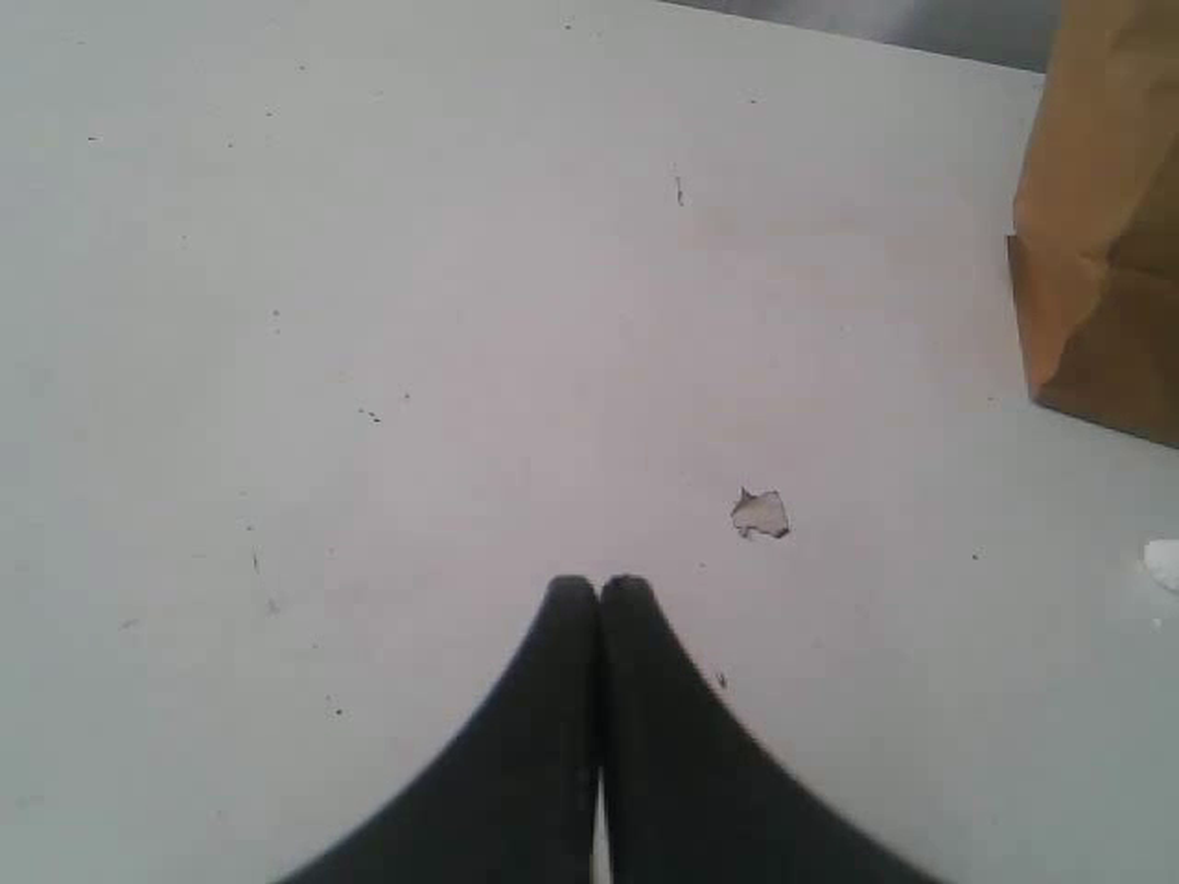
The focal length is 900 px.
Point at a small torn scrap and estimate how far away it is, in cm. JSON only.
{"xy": [759, 514], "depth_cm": 31.7}
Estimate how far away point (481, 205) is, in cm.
42.9
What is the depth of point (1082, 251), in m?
0.368
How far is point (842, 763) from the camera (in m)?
0.255
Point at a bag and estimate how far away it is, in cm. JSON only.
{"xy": [1095, 244], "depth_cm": 36.1}
